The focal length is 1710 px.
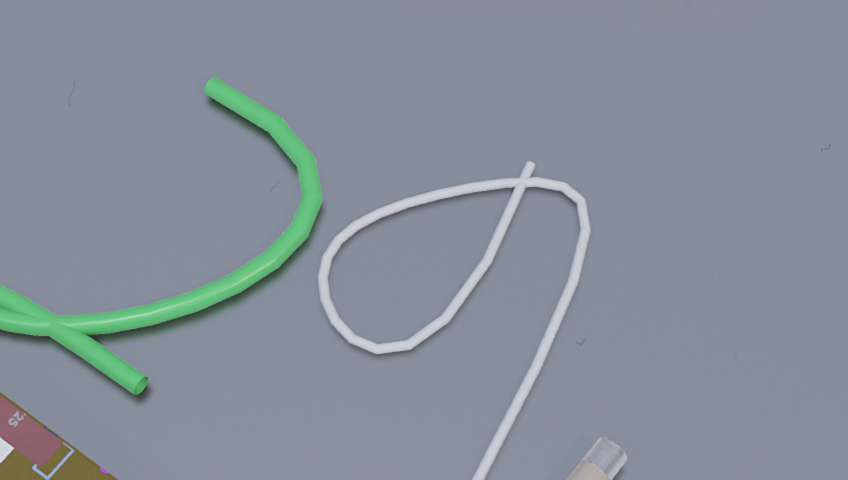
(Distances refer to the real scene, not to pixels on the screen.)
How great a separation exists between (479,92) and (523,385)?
11.2cm

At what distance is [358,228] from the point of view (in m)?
0.56

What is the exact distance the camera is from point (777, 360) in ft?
1.75

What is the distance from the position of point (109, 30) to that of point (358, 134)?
9.9cm

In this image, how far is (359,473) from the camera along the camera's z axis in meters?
0.52

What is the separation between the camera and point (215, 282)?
21.45 inches

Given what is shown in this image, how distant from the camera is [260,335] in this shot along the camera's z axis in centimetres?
54.2

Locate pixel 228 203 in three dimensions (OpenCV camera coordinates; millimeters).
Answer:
(-65, -12, 567)

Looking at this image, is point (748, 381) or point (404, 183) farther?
point (404, 183)

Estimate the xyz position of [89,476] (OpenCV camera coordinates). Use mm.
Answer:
(-96, 68, 492)

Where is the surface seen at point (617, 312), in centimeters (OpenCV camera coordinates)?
(6.2, 2.3, 54.4)

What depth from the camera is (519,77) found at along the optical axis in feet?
1.93

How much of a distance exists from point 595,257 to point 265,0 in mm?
154

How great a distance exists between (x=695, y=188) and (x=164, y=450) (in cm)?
19.3

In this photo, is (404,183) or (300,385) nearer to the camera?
(300,385)

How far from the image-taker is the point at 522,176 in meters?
0.57

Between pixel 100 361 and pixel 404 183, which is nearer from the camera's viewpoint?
pixel 100 361

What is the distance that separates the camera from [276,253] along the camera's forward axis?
21.63 inches

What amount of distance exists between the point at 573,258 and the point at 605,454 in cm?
7.2

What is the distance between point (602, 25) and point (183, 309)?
179 millimetres

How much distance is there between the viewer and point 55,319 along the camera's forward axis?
539mm
